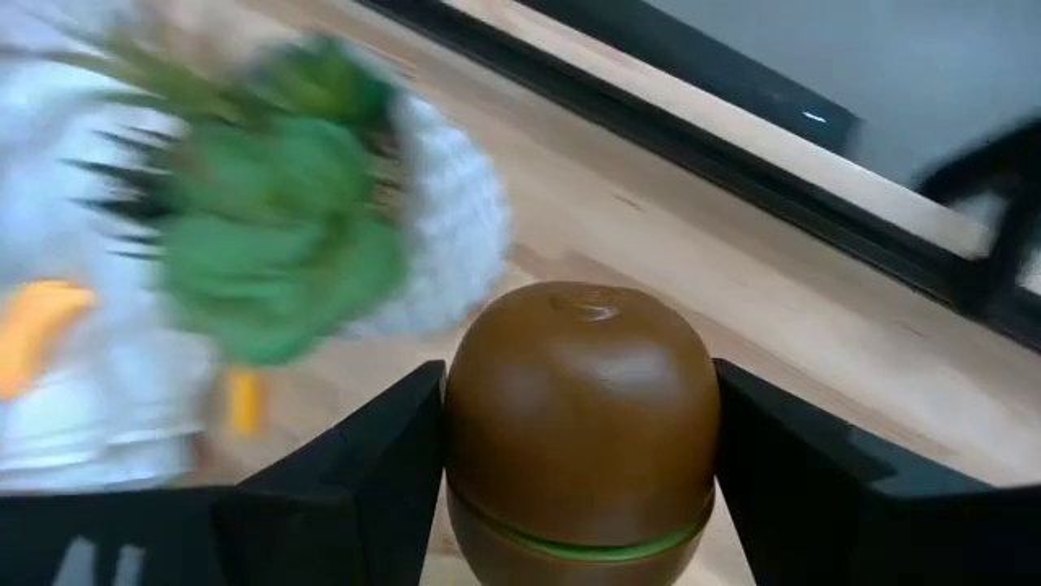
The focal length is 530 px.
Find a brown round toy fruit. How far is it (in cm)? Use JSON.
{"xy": [583, 393], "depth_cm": 8.0}
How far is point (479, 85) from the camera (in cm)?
33.2
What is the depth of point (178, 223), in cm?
19.0
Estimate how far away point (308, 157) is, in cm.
18.6
